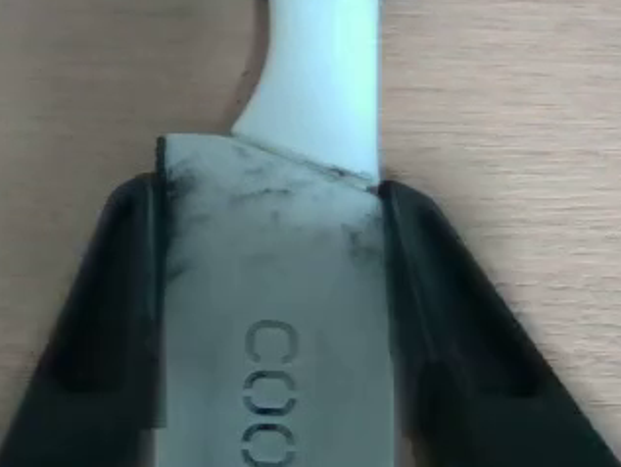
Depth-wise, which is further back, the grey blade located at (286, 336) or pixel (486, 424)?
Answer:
It's the grey blade located at (286, 336).
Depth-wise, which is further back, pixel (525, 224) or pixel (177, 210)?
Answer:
It's pixel (525, 224).
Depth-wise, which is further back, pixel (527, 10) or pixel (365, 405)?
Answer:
It's pixel (527, 10).
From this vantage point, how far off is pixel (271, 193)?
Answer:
11 cm.
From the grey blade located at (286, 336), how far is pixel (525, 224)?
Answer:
Close to 7 cm.
